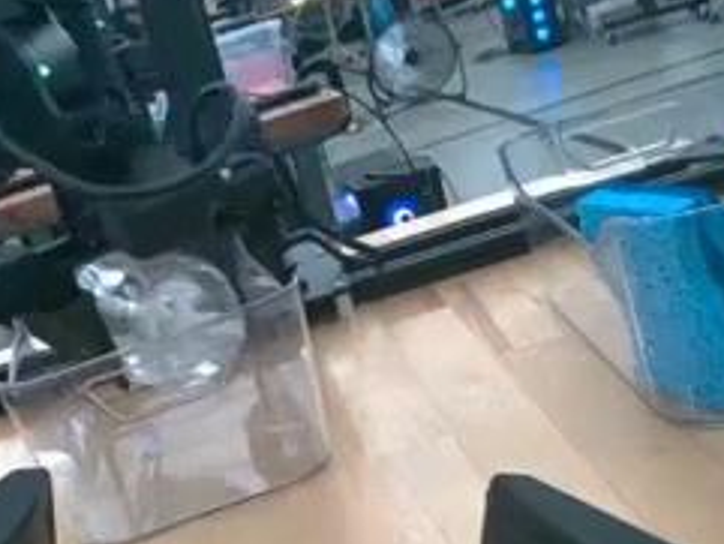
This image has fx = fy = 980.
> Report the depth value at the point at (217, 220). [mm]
Around 515 millimeters.
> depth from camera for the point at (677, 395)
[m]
The depth is 0.502 meters.
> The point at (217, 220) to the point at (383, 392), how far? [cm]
About 17.4 centimeters apart.
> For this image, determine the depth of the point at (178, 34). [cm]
The point at (178, 34) sits about 67.1 centimeters away.
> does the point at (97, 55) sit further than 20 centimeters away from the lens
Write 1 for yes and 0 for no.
1
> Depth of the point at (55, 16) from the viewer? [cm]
Depth: 46.8 centimeters.
